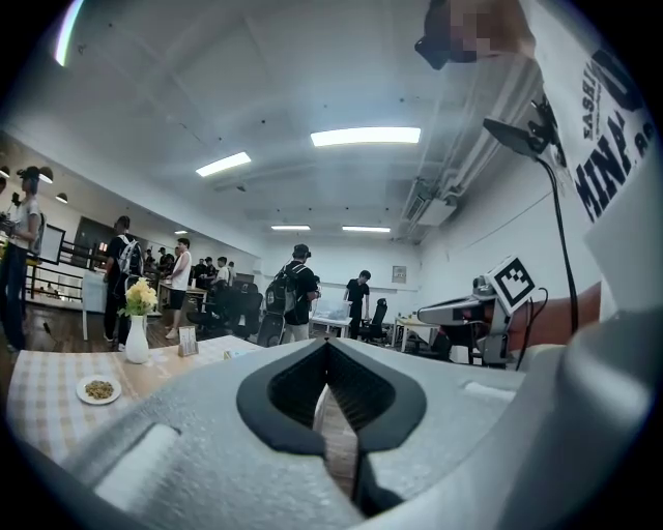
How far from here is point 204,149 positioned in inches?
90.75

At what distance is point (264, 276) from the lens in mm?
5500

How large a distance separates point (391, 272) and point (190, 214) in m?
5.824

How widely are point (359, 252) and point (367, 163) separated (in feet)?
9.810

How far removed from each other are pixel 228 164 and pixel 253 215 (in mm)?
3243

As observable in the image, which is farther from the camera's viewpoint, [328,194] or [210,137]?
[328,194]

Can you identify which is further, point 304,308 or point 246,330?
point 246,330

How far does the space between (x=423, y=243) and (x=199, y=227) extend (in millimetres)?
6430

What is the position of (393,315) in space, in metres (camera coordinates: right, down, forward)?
(2.048, 1.671, 4.695)

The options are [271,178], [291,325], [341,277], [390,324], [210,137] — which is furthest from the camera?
[341,277]

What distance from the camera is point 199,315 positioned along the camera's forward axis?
6.926 feet

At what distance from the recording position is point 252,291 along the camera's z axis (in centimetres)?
214.5

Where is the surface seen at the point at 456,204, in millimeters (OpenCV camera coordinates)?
(2392, -1113, 2381)

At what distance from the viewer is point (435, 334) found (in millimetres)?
3122

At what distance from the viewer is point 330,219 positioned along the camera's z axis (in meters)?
4.798

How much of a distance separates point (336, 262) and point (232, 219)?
138.65 inches

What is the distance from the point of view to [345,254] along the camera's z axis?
204.19 inches

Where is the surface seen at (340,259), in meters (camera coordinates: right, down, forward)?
(0.366, -0.134, 5.186)

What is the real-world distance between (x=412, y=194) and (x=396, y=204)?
36.05 inches

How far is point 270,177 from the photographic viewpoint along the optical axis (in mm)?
3160

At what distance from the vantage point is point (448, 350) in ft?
4.620

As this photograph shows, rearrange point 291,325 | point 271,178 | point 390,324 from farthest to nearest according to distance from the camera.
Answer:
point 390,324 > point 271,178 > point 291,325

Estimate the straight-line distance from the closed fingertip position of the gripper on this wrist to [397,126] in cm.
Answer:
201.4

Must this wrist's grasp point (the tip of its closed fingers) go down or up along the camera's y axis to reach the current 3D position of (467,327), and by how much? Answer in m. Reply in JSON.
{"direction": "down", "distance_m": 0.046}

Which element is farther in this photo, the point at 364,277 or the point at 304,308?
the point at 364,277

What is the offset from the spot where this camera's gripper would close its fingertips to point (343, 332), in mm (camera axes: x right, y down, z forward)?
(198, 965, 2064)

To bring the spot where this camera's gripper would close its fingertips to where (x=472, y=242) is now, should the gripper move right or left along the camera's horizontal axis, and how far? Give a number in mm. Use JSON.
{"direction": "right", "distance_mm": 2434}
